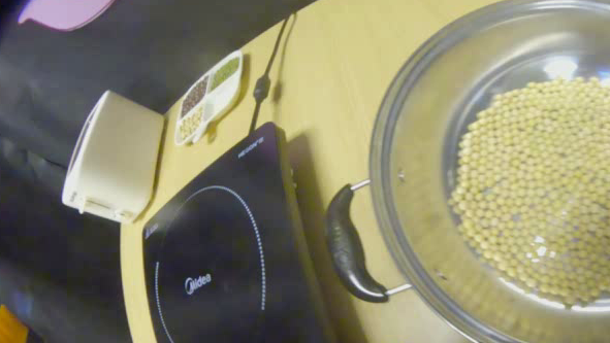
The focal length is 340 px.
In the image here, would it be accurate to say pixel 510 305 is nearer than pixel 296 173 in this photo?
Yes

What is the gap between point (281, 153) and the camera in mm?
303

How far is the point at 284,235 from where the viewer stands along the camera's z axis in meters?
0.257

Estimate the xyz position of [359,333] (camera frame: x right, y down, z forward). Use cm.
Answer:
(3.5, 14.7, 23.8)

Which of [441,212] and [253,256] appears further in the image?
[253,256]

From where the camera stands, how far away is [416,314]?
0.708 ft

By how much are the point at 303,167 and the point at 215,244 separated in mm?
125

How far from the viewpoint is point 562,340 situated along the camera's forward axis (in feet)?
0.398

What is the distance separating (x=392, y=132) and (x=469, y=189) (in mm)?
80

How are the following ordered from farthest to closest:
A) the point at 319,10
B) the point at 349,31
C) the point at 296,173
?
the point at 319,10, the point at 349,31, the point at 296,173

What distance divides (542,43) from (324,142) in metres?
0.231

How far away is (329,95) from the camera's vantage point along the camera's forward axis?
37.4 centimetres

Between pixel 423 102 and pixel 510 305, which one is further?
pixel 423 102

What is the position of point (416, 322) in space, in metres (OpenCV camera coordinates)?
(0.076, 0.129, 0.213)

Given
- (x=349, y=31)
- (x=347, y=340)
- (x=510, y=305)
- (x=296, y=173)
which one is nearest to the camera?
(x=510, y=305)

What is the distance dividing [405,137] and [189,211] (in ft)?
0.829

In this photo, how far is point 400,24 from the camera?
367 millimetres

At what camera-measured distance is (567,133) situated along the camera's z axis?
0.190 meters

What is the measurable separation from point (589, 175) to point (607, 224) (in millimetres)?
43

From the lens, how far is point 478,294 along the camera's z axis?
16.3 cm

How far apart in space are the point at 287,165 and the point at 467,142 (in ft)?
0.513

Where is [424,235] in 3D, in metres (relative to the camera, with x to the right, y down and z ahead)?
(0.073, 0.045, 0.190)

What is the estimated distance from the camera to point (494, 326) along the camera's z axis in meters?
0.136
